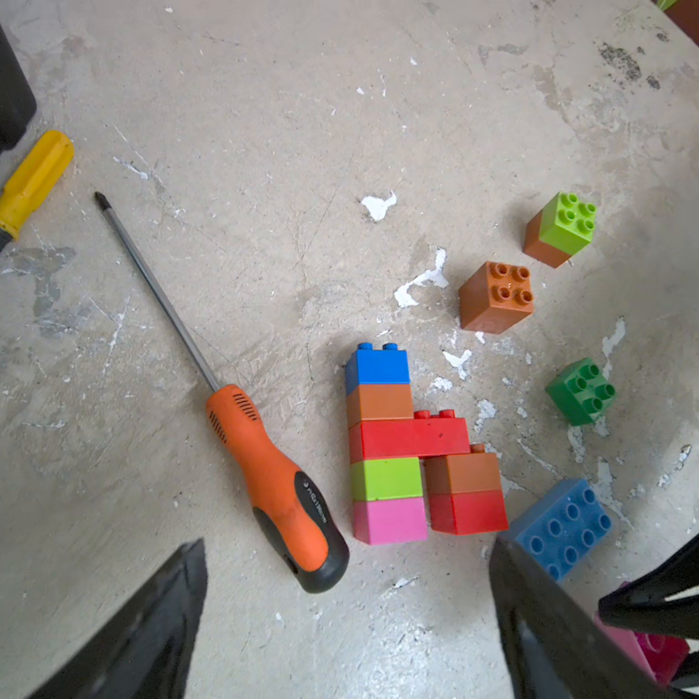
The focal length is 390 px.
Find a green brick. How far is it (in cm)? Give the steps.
Pixel: (581, 391)
Endpoints: (560, 410), (602, 376)
Apparent span = √((602 - 560)² + (410 - 376)²) = 54 px
True span ≈ 3.6 cm
Depth = focal length × true span / apparent span = 390 × 3.6 / 54 = 26.0 cm
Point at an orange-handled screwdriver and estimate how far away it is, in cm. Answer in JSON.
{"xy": [286, 498], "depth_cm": 19.1}
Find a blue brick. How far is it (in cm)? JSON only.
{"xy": [562, 528], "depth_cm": 23.0}
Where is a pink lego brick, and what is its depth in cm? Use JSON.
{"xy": [387, 520], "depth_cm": 20.0}
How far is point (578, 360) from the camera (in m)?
0.301
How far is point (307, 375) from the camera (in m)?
0.247
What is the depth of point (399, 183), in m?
0.315
